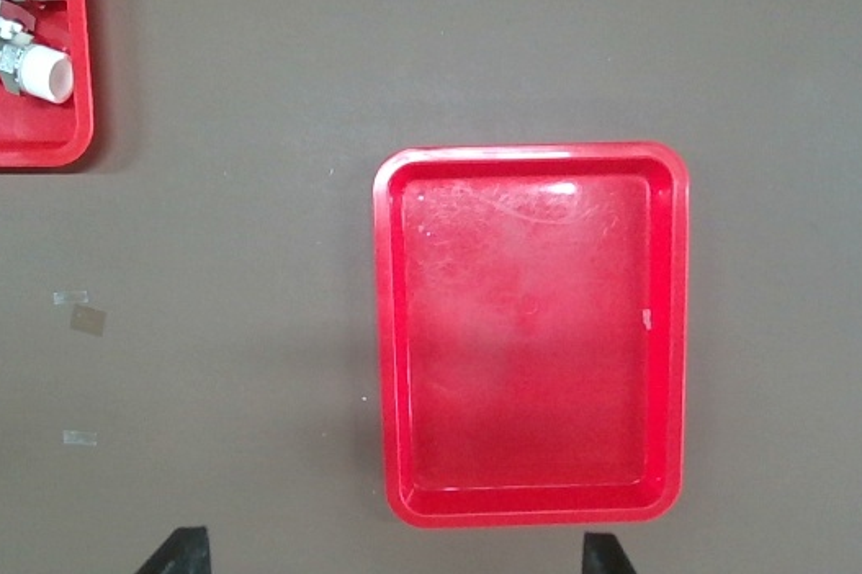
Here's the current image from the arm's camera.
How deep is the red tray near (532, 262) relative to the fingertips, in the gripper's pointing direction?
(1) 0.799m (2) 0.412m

(2) 0.412m

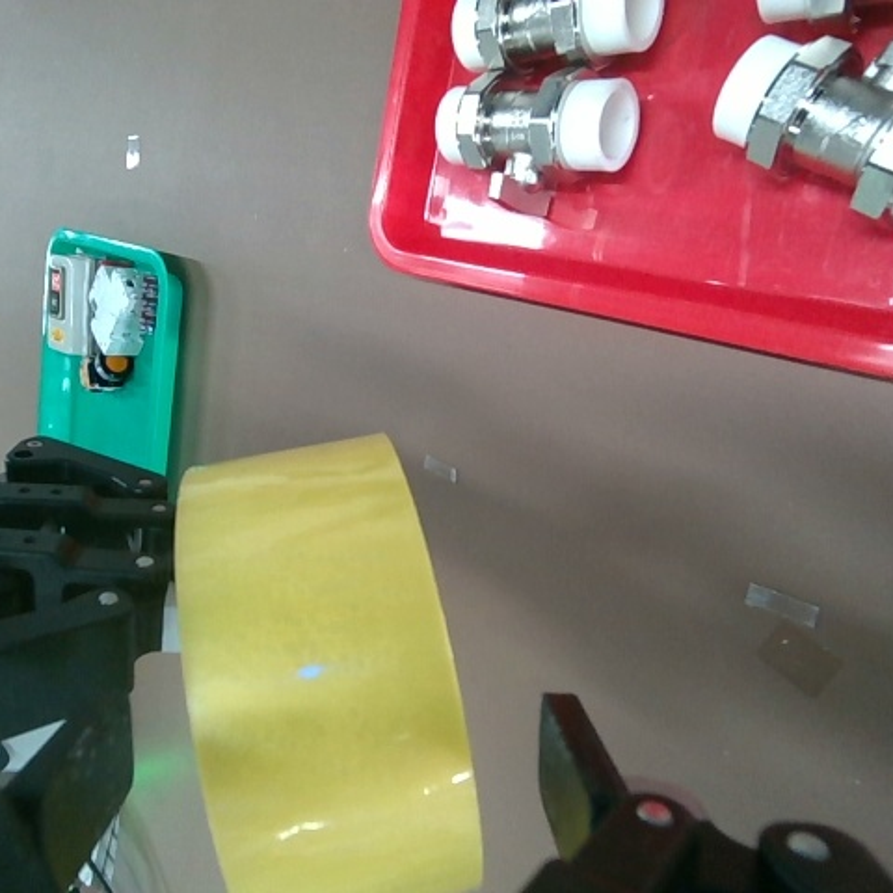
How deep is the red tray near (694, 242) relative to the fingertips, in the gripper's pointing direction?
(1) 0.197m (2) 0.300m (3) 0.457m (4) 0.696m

(1) 0.197m

